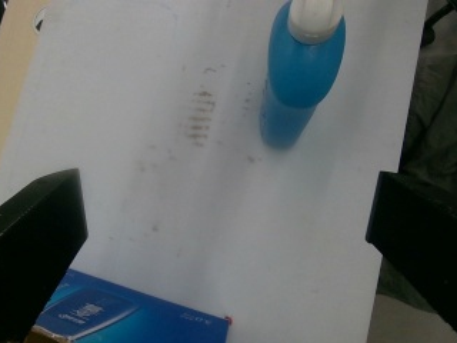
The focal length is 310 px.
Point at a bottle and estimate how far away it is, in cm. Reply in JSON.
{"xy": [309, 27], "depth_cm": 19.9}
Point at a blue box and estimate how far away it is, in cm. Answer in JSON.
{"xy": [96, 310], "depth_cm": 28.0}
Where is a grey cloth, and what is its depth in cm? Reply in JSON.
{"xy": [449, 146], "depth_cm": 43.4}
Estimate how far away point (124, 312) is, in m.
0.30
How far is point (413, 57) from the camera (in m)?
0.36
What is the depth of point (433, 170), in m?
0.46
